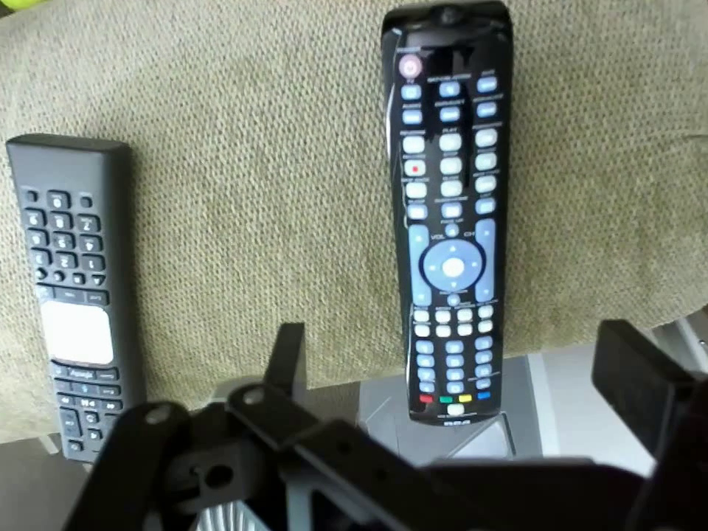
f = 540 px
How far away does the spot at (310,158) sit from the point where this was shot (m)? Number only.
0.250

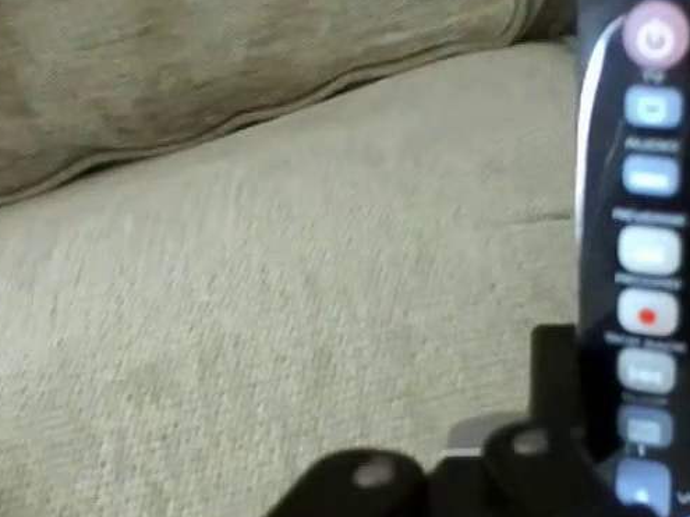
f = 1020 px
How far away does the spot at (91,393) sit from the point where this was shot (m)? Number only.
0.399

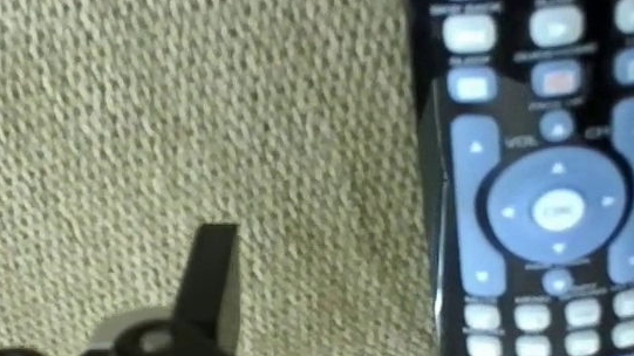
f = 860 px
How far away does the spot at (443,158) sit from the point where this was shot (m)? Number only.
0.156

